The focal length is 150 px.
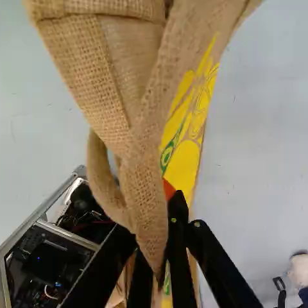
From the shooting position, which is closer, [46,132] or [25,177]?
[46,132]

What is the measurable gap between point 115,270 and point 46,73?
640mm

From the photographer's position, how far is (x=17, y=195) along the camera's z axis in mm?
753

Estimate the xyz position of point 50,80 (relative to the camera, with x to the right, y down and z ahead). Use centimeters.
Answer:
(-34.8, -24.4, 53.9)

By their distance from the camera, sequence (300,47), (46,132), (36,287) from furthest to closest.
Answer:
1. (46,132)
2. (300,47)
3. (36,287)

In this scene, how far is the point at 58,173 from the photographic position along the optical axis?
690mm

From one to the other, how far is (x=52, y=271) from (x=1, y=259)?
10.1cm

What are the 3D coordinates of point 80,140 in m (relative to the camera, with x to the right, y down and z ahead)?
(-0.288, -0.054, 0.621)

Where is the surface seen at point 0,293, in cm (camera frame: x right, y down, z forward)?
(-26.0, 23.5, 24.6)

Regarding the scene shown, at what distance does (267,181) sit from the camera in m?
0.641

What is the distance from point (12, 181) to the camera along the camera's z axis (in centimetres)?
72.1

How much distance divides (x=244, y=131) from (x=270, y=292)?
1.274 meters

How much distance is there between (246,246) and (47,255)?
94.2cm

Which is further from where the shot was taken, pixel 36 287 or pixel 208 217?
pixel 208 217

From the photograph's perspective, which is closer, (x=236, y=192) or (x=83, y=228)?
(x=83, y=228)

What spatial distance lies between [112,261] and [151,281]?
0.093ft

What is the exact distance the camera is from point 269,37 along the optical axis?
0.447 meters

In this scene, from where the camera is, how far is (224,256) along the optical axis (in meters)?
0.095

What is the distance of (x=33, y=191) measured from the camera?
2.416ft

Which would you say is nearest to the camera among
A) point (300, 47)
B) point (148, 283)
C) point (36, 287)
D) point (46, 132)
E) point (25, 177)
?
point (148, 283)

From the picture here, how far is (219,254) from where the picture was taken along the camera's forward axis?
9.7 centimetres

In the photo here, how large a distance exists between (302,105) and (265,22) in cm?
30.0

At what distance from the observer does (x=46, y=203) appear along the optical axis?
16.69 inches
